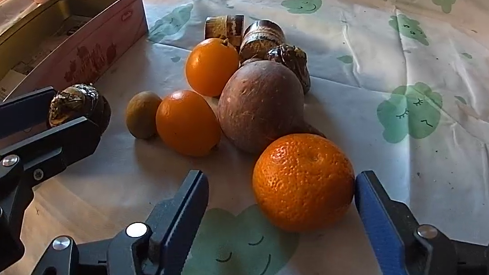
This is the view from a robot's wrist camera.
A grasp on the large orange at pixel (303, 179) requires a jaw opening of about 4.4 centimetres.
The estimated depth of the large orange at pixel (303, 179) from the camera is 10.6 centimetres.
